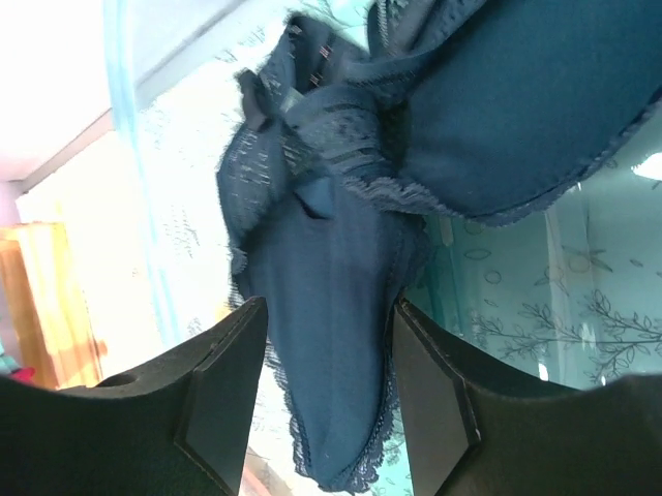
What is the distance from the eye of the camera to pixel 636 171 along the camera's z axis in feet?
0.415

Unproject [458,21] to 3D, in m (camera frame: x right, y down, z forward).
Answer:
(0.042, -0.076, 0.131)

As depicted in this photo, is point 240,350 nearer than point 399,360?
Yes

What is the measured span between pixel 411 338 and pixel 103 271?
18.00 inches

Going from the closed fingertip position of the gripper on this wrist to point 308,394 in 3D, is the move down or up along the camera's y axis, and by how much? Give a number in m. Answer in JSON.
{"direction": "down", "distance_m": 0.041}

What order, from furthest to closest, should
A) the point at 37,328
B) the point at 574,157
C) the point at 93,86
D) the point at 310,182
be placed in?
the point at 37,328 > the point at 93,86 > the point at 310,182 > the point at 574,157

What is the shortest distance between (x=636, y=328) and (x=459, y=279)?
63mm

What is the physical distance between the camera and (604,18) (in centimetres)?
11.2

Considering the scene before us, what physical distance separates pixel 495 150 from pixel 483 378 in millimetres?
86

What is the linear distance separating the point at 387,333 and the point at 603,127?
0.094 metres

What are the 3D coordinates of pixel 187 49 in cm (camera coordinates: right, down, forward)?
(-9.7, -13.8, 27.2)

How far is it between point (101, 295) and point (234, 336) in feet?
1.527

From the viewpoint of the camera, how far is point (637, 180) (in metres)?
0.127

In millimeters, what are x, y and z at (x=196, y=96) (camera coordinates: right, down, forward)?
(-92, -107, 276)

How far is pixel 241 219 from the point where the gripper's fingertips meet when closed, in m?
0.053

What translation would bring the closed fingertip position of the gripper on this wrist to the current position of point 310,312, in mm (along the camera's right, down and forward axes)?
(-7, 5, 15)

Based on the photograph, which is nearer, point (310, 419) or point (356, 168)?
point (356, 168)

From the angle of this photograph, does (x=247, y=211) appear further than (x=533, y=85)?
Yes

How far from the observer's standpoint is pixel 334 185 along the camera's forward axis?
147 mm

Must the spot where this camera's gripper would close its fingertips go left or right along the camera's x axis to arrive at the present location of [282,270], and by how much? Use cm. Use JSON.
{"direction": "left", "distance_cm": 1.9}

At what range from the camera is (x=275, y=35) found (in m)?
0.215

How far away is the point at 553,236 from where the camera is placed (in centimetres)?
14.6

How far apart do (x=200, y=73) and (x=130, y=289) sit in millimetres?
254

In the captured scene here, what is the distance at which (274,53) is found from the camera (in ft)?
0.584

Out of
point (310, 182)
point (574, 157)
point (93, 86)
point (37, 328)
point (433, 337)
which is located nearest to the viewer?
point (433, 337)

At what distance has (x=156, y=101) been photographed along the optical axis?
0.312 metres

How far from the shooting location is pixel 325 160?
0.473 ft
